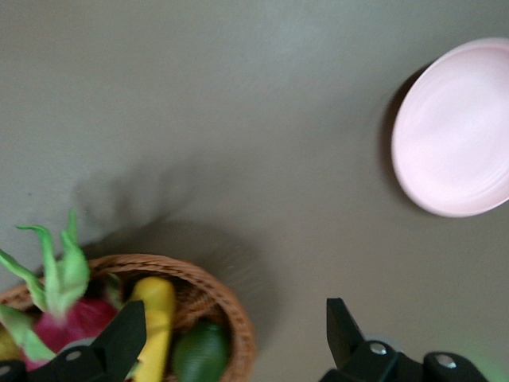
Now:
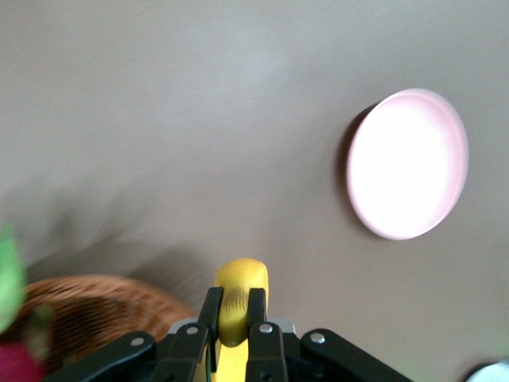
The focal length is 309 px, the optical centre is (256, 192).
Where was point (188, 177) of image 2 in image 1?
[225, 156]
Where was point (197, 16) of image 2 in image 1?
out of view
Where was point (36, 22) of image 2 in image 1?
[81, 25]
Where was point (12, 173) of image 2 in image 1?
[79, 162]
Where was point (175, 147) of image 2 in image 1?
[211, 129]
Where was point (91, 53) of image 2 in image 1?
[128, 47]
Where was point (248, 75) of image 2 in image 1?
[281, 46]
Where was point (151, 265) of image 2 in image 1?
[198, 238]
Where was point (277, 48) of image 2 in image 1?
[313, 12]
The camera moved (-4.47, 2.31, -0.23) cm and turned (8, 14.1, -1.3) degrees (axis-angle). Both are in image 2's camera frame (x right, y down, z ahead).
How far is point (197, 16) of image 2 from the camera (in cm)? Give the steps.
In image 1: out of view, so can't triangulate
Depth by eye ≈ 32.3 cm
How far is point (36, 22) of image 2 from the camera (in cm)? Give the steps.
In image 1: (81, 25)
Lens distortion: small
With the camera's turn undone = (81, 25) rotated by (-8, -14.1, 1.3) degrees = (-16, 47)
Disparity in x = -16 - 36 = -52 px
Pixels from centre = -16 - 256 = -272 px
Depth = (focal length × move right - pixels from centre × move ahead) / disparity = (309 × (-4.47) - (-272) × (-0.23)) / (-52) = (-1381.23 - 62.56) / (-52) = -1443.79 / (-52) = 27.8 cm
